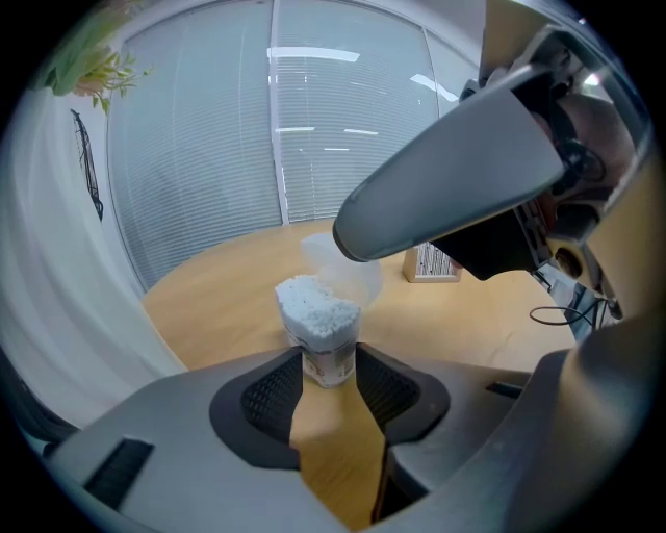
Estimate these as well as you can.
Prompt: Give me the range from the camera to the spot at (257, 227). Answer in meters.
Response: 0.773

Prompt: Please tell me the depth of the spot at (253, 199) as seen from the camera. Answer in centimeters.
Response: 71.1

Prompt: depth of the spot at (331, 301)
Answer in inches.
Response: 4.2

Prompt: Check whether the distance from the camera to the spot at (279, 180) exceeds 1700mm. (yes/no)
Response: No

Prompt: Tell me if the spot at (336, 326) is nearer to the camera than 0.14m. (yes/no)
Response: Yes

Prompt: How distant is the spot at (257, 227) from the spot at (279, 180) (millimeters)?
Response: 267

